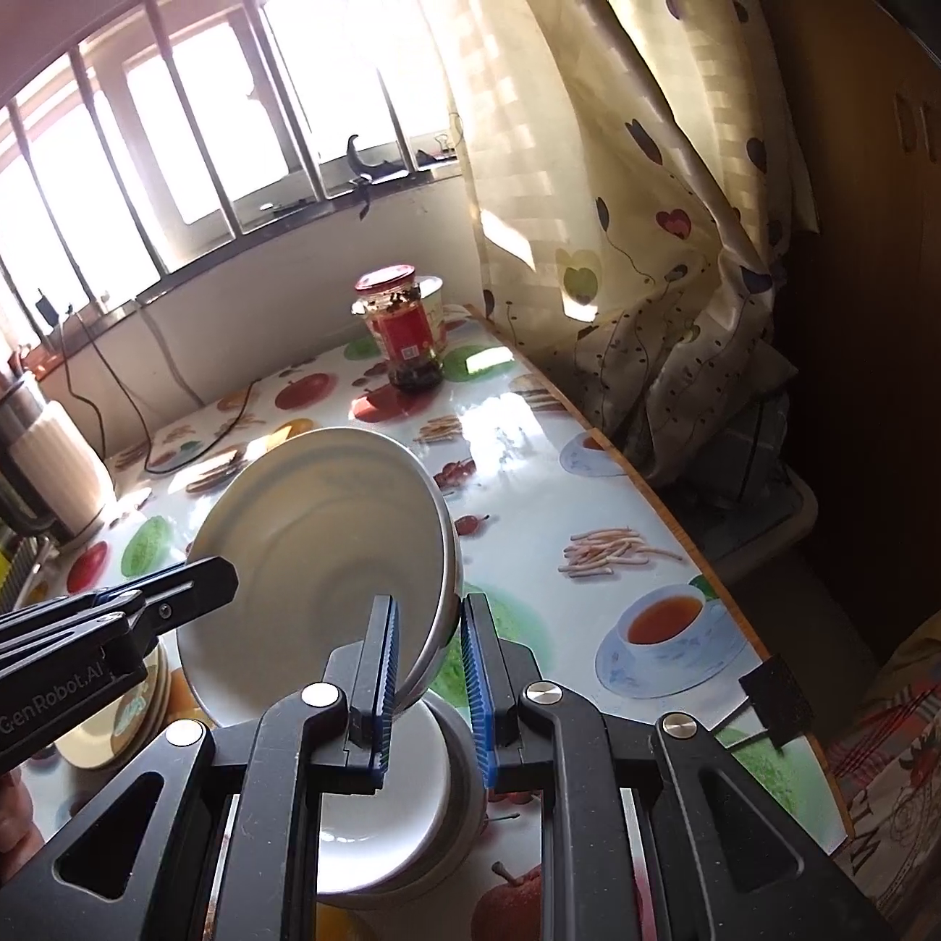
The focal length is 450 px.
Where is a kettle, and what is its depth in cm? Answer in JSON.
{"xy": [68, 511], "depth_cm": 46.1}
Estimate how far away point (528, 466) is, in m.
0.355
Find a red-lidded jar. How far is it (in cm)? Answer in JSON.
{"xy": [394, 312], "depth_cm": 42.5}
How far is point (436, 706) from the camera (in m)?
0.201
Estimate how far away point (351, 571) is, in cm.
15.6
